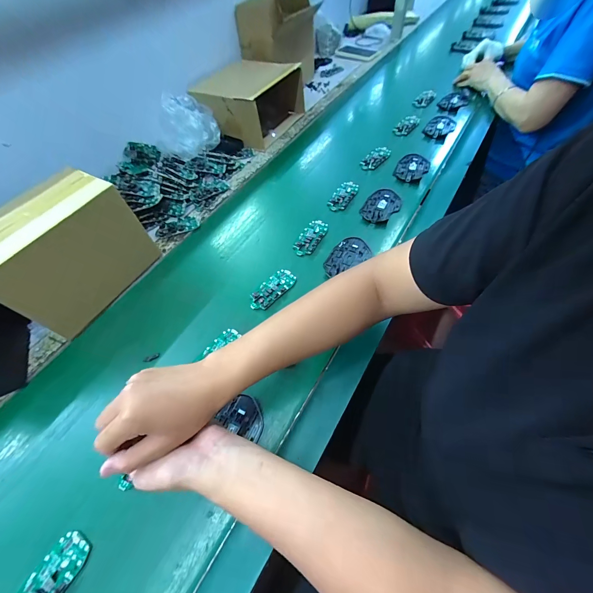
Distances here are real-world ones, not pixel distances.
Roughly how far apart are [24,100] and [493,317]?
2.25 meters

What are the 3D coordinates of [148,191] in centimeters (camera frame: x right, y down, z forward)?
(-32.3, -23.0, 60.7)

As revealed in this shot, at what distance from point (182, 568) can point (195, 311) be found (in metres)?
0.37

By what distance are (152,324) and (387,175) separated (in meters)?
0.63

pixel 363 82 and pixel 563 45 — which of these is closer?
pixel 563 45

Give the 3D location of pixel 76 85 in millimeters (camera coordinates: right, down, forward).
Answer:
(-1104, -1063, 1398)

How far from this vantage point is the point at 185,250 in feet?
1.85

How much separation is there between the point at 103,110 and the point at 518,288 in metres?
2.04

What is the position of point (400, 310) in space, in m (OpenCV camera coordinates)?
(0.134, 0.018, 0.357)

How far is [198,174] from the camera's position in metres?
0.70

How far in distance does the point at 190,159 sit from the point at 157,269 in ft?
1.12

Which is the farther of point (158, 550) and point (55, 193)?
point (55, 193)

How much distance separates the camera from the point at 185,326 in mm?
545

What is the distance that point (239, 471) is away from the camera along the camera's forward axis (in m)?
0.28

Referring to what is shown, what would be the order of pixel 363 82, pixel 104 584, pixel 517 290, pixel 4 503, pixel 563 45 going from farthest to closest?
pixel 363 82 → pixel 563 45 → pixel 4 503 → pixel 104 584 → pixel 517 290

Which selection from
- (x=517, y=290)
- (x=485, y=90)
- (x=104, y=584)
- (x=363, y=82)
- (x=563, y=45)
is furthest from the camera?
(x=363, y=82)

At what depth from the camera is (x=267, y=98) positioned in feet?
2.65

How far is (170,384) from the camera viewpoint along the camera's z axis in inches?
11.42

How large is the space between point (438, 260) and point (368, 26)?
1603 mm

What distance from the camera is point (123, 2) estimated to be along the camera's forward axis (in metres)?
1.07

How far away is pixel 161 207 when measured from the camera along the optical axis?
63.4cm

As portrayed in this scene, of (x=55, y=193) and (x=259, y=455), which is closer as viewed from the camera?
(x=259, y=455)

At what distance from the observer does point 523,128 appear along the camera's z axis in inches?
27.96
